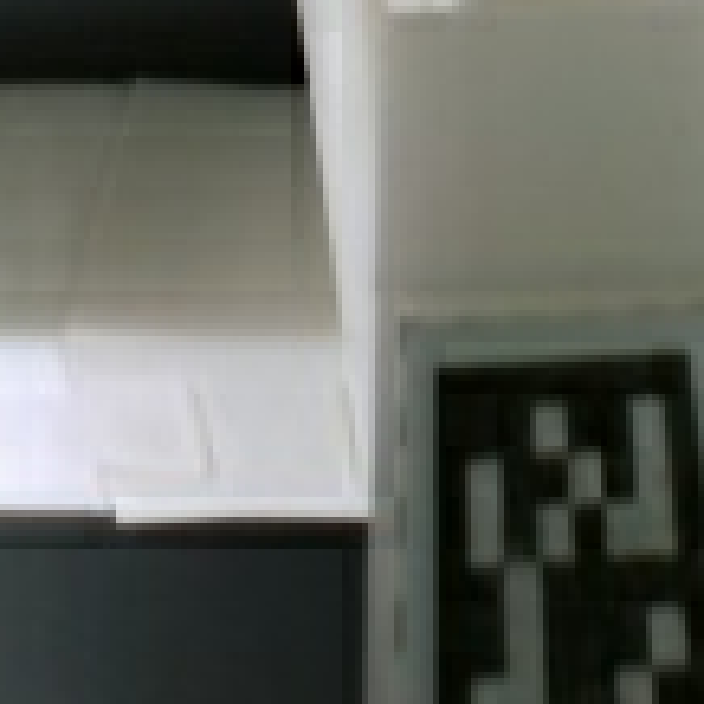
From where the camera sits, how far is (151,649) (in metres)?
0.221

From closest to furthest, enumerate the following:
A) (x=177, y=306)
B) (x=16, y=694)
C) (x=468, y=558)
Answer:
(x=468, y=558) < (x=177, y=306) < (x=16, y=694)

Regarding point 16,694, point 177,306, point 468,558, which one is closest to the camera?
point 468,558

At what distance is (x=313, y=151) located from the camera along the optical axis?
14.6cm

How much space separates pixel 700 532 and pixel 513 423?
1.3 cm

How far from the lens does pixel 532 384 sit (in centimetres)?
7.1

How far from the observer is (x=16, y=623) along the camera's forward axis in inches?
8.77

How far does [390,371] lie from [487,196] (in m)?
0.011

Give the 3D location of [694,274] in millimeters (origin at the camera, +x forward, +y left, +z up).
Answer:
(72, -25, 3)

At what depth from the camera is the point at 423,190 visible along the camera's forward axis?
77mm

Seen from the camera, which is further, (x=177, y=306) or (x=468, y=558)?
(x=177, y=306)

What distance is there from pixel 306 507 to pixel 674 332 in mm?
81

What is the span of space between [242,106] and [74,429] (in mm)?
34

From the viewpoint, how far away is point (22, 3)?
0.509 feet

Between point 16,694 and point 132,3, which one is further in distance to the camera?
point 16,694

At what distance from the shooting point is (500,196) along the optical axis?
76 mm

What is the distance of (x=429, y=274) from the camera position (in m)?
0.075

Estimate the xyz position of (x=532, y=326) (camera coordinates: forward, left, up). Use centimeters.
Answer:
(7.3, -1.3, 0.1)

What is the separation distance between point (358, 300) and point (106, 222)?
0.131 ft

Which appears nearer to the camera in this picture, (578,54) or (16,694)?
(578,54)

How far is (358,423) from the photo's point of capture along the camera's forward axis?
0.448 feet

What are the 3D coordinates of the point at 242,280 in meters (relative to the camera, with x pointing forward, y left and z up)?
(0.138, 0.014, 0.005)
